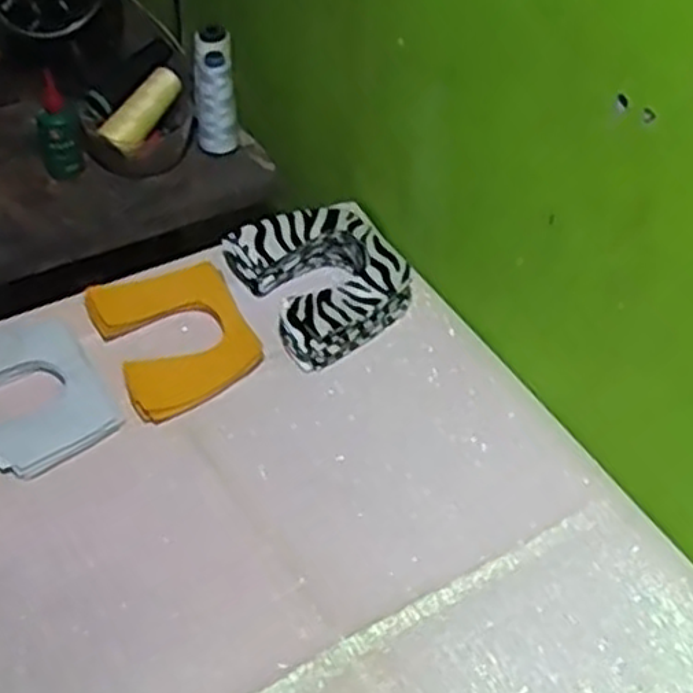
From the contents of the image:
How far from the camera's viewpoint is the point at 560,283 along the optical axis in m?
0.754

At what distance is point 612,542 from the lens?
2.387ft

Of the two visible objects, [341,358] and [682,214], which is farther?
[341,358]

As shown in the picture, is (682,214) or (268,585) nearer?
(682,214)

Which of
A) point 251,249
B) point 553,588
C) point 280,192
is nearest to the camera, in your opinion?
point 553,588

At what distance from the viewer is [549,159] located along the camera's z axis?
0.721 meters

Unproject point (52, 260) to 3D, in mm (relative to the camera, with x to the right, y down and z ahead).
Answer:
(-307, -90, 943)

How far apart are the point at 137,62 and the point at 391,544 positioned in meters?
0.682

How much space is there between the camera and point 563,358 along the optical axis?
78.1cm

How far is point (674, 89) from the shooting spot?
582mm

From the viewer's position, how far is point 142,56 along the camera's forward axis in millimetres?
1074

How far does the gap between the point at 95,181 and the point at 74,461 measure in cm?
39.9

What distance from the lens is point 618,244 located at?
68.2cm

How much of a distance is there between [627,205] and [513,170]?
13.1 centimetres

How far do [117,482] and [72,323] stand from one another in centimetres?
17.1

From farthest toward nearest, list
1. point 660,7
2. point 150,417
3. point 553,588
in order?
point 150,417, point 553,588, point 660,7

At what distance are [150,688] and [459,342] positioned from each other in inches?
16.21

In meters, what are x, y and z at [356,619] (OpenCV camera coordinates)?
(0.007, 0.201, 0.669)

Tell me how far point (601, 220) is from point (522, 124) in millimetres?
109

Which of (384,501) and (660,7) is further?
(384,501)

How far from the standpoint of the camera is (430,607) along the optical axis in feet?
2.231

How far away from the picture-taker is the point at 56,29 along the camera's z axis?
1.031 metres

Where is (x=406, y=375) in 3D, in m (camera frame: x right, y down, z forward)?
(0.055, 0.027, 0.834)
